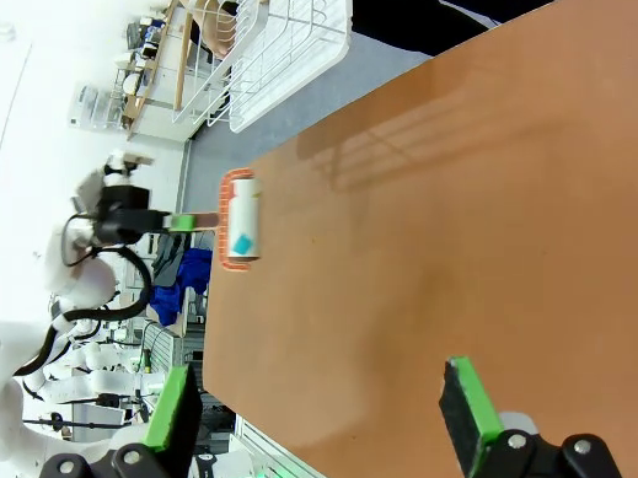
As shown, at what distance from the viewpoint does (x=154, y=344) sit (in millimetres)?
2492

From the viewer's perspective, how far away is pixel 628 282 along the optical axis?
0.30 meters

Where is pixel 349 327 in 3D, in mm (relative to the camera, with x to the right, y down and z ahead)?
(44, 127, 631)

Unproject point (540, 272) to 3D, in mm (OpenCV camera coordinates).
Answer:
(208, 29, 383)

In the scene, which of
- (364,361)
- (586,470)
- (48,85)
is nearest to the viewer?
(586,470)

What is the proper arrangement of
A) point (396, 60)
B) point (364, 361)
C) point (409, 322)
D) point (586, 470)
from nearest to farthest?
1. point (586, 470)
2. point (409, 322)
3. point (364, 361)
4. point (396, 60)

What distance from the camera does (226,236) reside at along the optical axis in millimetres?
579

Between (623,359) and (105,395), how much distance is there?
273.9 centimetres

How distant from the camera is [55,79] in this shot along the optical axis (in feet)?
12.82

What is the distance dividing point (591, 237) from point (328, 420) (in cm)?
46.2

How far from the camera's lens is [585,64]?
361 mm

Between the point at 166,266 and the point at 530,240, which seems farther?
the point at 166,266

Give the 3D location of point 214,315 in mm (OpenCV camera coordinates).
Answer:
(-281, 203, 1161)

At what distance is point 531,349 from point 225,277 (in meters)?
0.87

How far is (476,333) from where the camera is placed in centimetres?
43.6

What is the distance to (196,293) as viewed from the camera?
2.20m

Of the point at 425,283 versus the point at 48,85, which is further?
the point at 48,85

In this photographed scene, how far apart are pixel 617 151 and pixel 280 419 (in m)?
0.68

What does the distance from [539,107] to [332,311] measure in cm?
42.0

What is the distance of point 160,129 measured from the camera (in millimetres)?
4426

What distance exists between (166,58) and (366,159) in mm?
3909

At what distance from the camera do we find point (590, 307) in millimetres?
330

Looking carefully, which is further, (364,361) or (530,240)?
(364,361)
